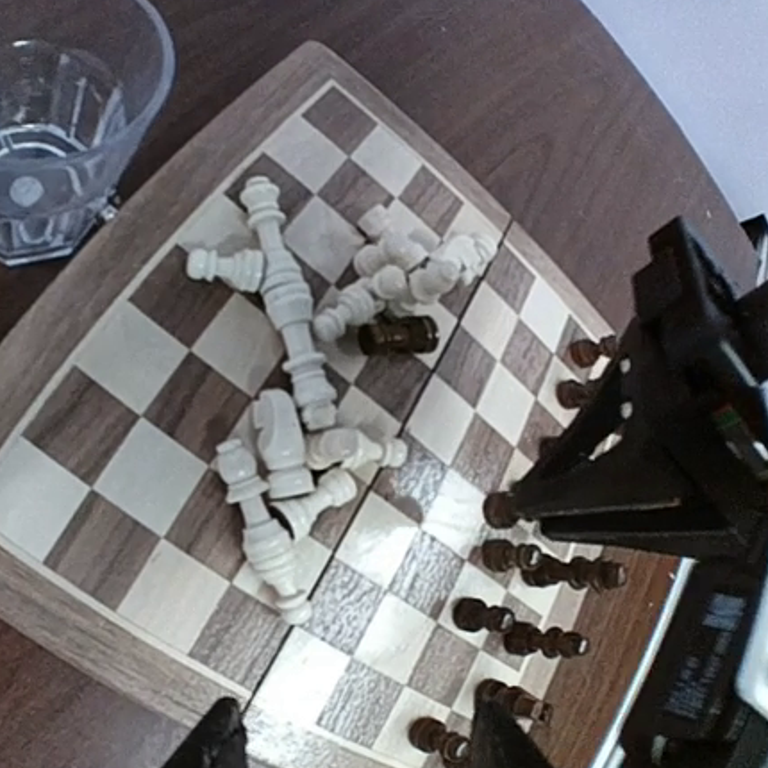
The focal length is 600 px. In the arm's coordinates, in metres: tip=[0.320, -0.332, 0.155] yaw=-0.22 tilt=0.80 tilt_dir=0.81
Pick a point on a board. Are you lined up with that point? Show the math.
Board: at (65, 492)
Where the gripper would land if lowered vertically: (198, 636)
Offset right in the picture ≈ -0.048 m
Offset up in the picture ≈ 0.047 m
Picture right, in the arm's axes = (cos(yaw), sin(yaw)) = (cos(-0.22), sin(-0.22)) = (0.976, -0.218)
Picture up, in the arm's axes = (-sin(yaw), cos(yaw)) = (0.218, 0.976)
Move = offset right * picture right + offset up * picture up = -0.048 * (0.976, -0.218) + 0.047 * (0.218, 0.976) = (-0.037, 0.056) m
New position = tip + move = (0.320, -0.332) + (-0.037, 0.056) = (0.283, -0.276) m
Length of the move = sqrt((-0.037)^2 + 0.056^2) = 0.067 m
Lined up (within 0.02 m)? 0.067 >= 0.02, so no
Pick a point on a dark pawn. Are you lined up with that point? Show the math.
Dark pawn: at (474, 617)
Where the gripper would land if lowered vertically: (198, 636)
Offset right in the picture ≈ 0.115 m
Offset up in the picture ≈ 0.003 m
Picture right, in the arm's axes = (cos(yaw), sin(yaw)) = (cos(-0.22), sin(-0.22)) = (0.976, -0.218)
Picture up, in the arm's axes = (-sin(yaw), cos(yaw)) = (0.218, 0.976)
Move = offset right * picture right + offset up * picture up = 0.115 * (0.976, -0.218) + 0.003 * (0.218, 0.976) = (0.113, -0.022) m
New position = tip + move = (0.320, -0.332) + (0.113, -0.022) = (0.433, -0.354) m
Length of the move = sqrt(0.113^2 + (-0.022)^2) = 0.115 m
Lined up (within 0.02 m)? 0.115 >= 0.02, so no
